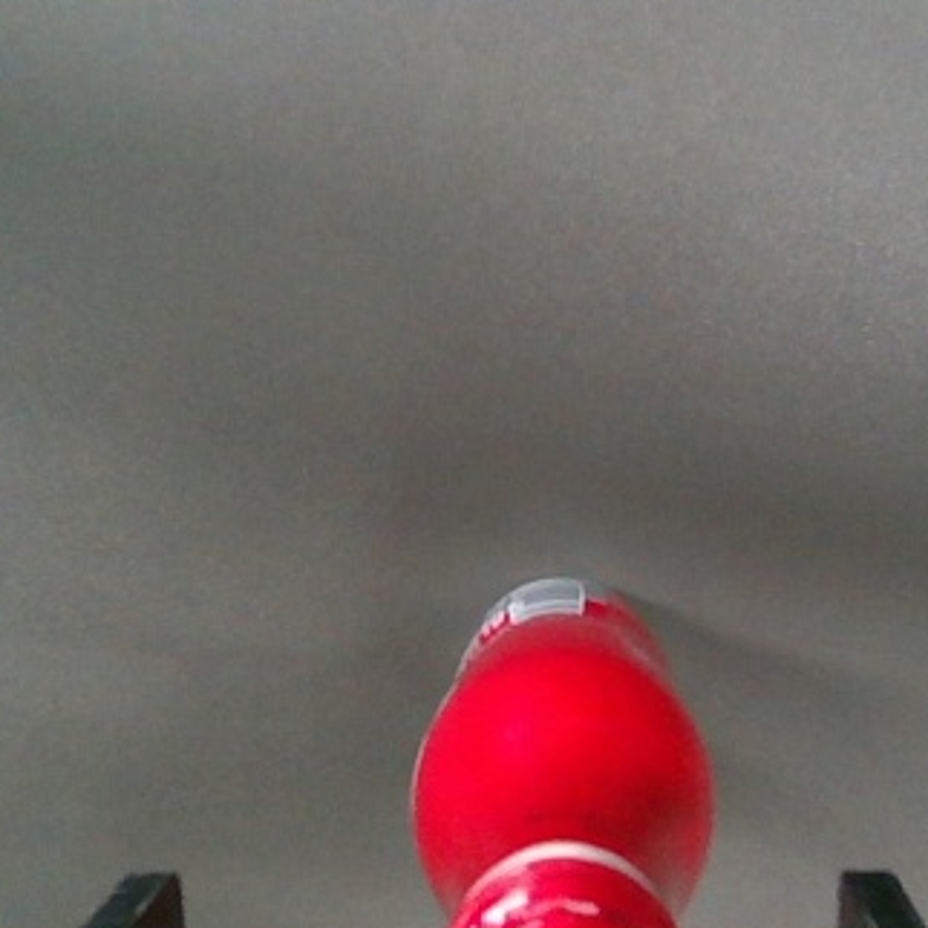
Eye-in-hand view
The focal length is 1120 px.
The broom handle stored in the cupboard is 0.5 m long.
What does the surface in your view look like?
a plain grey surface

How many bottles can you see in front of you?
There is one bottle.

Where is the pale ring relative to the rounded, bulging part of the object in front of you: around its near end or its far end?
around its near end

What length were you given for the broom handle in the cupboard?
0.5 m

